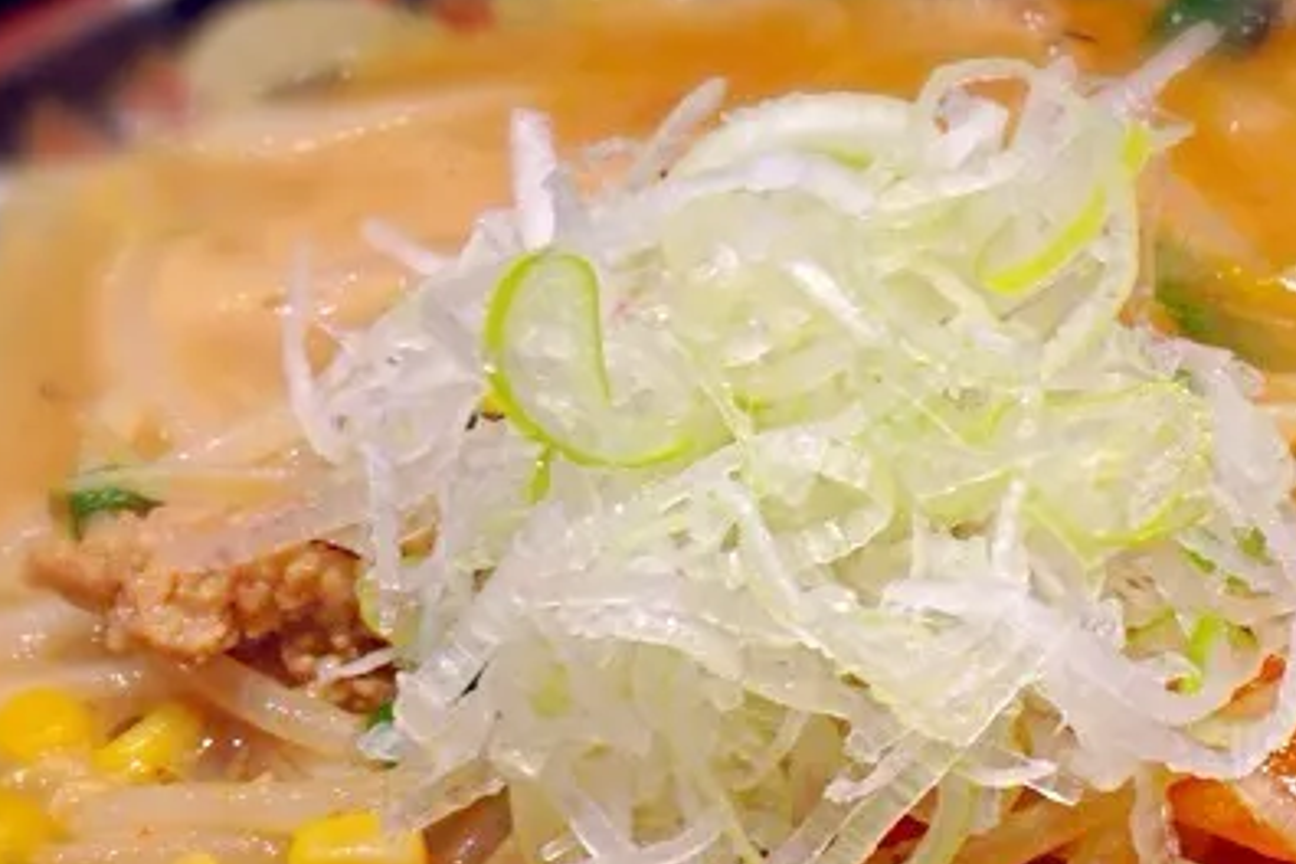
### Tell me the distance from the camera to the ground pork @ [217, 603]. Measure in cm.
About 26.8 cm

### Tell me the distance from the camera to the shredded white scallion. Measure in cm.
About 25.7 cm

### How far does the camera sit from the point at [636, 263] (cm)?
About 26.6 cm

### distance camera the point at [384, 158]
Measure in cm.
About 32.2 cm

